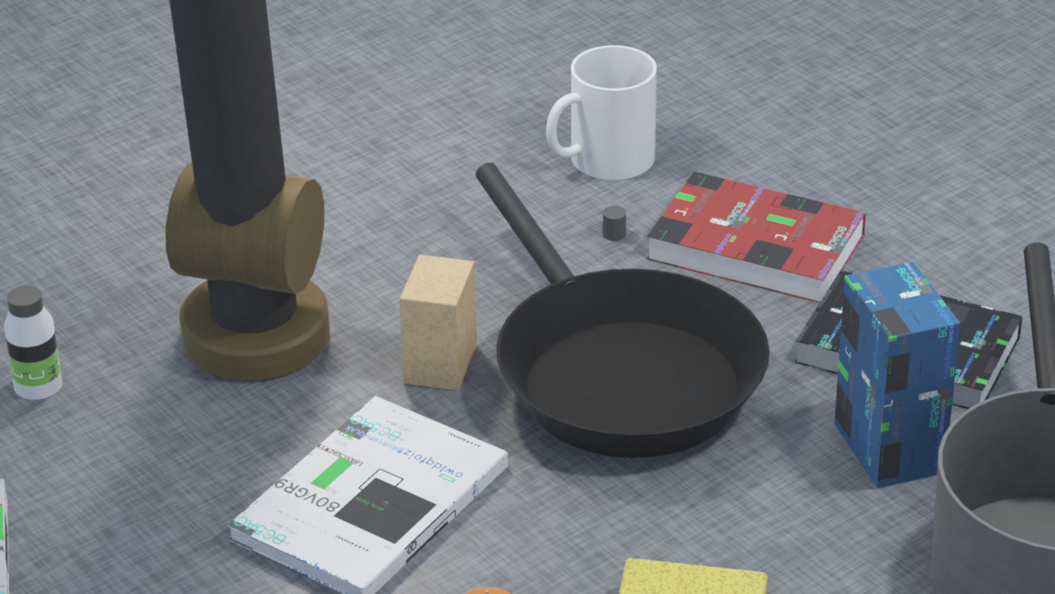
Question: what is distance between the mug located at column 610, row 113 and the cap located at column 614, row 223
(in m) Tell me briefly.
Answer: Looks like 0.12 m.

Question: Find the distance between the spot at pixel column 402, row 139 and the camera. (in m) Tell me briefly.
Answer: That's 2.69 m.

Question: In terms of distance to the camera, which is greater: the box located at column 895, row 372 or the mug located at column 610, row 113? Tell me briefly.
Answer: the mug

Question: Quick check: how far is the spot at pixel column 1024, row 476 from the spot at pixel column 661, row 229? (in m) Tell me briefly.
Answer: They're about 0.46 m apart.

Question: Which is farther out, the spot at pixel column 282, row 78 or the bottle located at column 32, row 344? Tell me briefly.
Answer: That would be the spot at pixel column 282, row 78.

